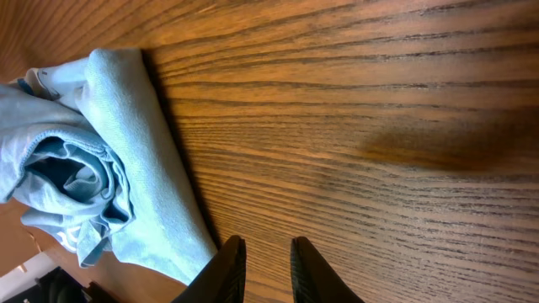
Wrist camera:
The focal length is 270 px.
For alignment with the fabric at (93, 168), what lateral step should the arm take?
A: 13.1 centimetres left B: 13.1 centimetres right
A

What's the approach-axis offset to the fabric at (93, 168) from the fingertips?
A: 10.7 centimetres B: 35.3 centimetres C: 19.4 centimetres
A

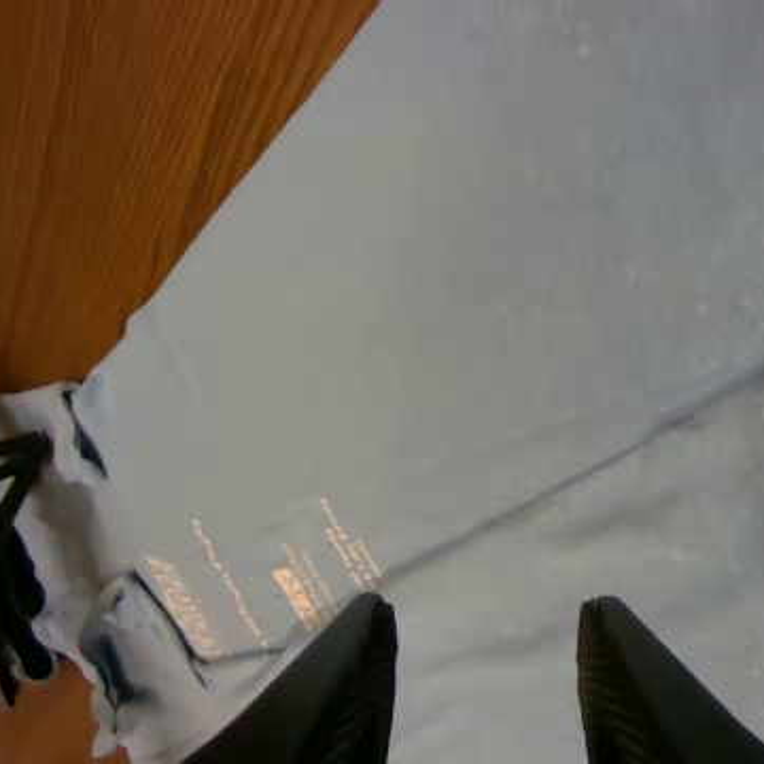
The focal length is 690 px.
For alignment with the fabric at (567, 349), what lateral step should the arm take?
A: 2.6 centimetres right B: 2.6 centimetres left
A

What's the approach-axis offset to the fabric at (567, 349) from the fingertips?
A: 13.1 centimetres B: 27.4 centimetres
A

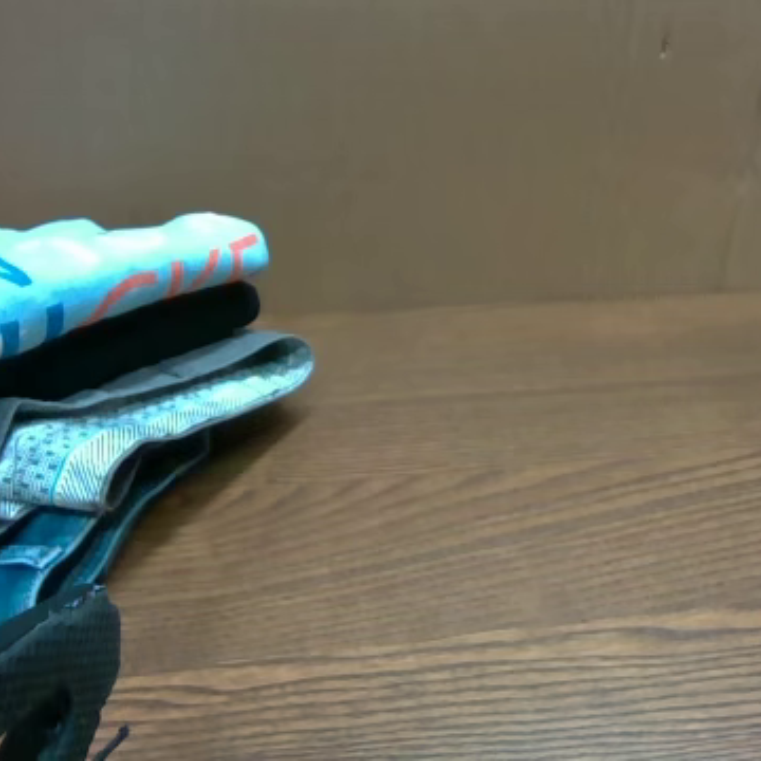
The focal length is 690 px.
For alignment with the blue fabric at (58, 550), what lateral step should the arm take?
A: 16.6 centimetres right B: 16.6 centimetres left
B

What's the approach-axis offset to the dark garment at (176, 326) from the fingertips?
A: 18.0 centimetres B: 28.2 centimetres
B

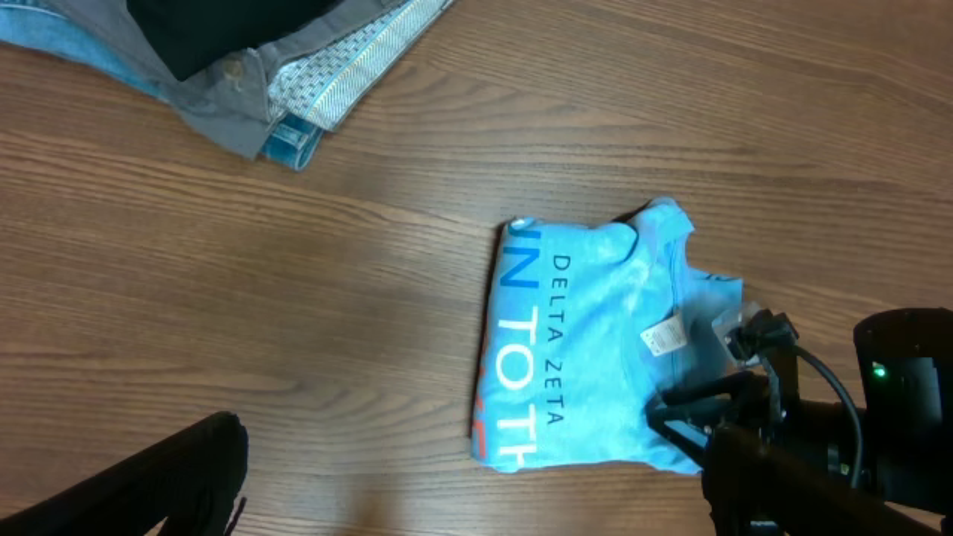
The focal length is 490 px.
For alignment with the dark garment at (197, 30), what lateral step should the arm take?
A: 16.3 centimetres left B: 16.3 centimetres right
A

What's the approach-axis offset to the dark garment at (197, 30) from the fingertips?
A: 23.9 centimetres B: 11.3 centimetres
A

